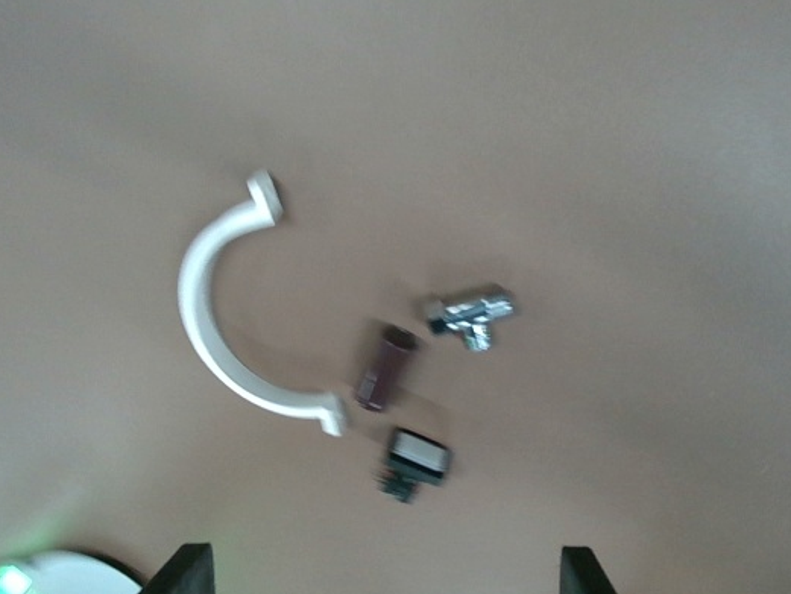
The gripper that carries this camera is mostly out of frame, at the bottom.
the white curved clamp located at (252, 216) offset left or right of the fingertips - Left: 10.6 cm
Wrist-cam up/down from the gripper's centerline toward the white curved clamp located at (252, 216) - Up
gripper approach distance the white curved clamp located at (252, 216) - 24.8 cm
